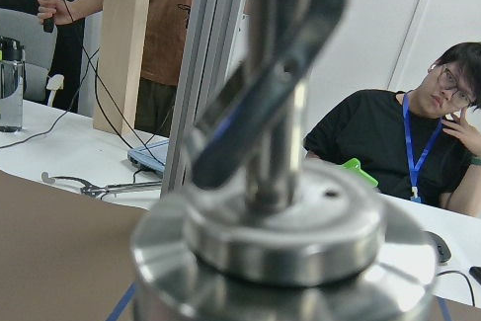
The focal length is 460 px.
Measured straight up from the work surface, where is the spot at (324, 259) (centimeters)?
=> 27.4 cm
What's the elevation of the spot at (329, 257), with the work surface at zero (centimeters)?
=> 27.5 cm
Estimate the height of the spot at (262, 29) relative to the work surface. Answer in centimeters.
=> 33.1 cm
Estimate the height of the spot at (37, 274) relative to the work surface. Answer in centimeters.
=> 0.0 cm
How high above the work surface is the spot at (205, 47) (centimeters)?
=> 27.3 cm
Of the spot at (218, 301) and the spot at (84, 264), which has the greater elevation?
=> The spot at (218, 301)
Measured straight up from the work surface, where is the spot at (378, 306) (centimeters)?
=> 26.4 cm
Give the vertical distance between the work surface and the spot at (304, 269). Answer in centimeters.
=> 27.1 cm
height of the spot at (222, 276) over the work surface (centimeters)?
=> 26.0 cm
